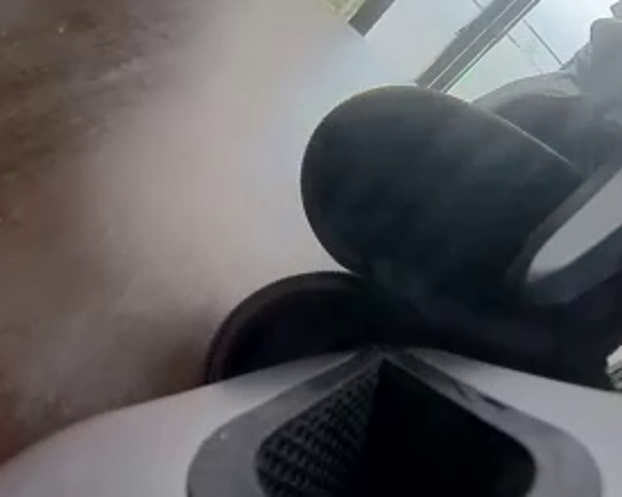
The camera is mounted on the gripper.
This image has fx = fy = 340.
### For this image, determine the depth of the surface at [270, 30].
I'd say 0.312 m.

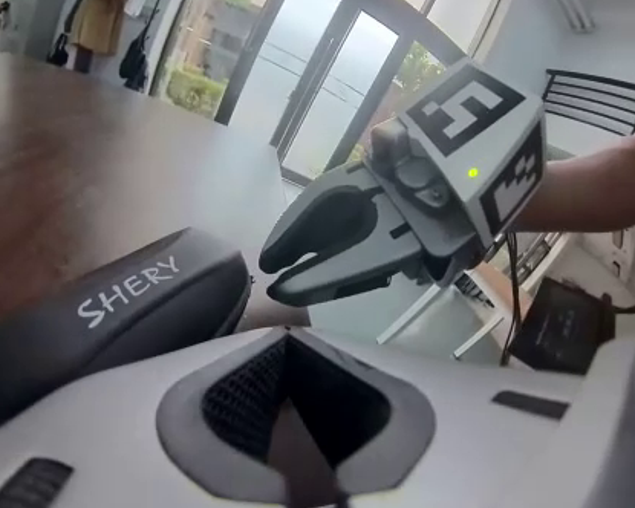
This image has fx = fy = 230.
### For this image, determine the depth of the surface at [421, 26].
I'd say 1.938 m.

